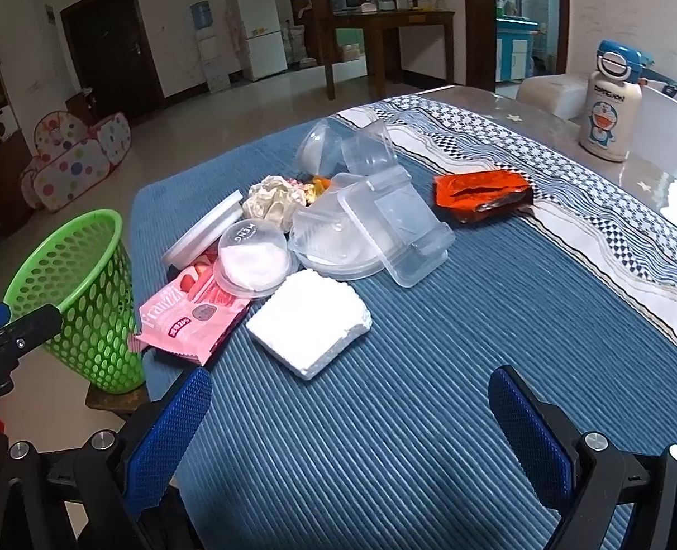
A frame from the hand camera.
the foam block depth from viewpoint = 0.209 m
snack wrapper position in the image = x=191, y=320
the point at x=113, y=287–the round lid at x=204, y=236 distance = 0.271 m
